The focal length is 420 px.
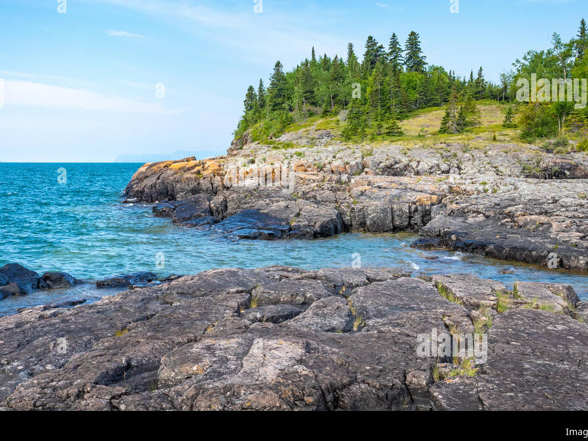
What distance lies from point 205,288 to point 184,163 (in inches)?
1895

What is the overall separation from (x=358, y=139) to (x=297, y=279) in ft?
181

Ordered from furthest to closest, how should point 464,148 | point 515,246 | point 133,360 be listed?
point 464,148 → point 515,246 → point 133,360

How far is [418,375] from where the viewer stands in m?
8.32

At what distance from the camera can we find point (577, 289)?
65.4 ft

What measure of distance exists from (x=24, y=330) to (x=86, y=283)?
992cm

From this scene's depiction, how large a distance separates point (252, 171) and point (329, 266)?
24.2 metres

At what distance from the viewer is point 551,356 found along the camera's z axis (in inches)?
349

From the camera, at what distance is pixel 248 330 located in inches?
405

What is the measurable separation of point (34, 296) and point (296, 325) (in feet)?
45.6

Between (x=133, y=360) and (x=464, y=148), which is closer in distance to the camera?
(x=133, y=360)

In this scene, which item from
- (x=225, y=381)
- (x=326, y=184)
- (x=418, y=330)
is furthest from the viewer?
(x=326, y=184)

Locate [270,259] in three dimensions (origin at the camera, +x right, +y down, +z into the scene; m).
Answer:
(-1.52, 2.41, 26.56)

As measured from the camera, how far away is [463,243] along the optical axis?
2806 cm

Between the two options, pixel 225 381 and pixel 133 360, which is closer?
pixel 225 381

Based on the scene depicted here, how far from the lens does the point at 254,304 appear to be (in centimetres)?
1331

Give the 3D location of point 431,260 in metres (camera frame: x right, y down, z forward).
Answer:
(8.02, 2.31, 25.90)

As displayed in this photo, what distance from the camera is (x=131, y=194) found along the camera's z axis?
198ft

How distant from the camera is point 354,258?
2711 cm

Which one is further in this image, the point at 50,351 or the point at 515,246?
the point at 515,246

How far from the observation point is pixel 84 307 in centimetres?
1322

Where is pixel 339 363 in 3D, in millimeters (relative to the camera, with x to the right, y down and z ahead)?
(861, 2792, 8519)
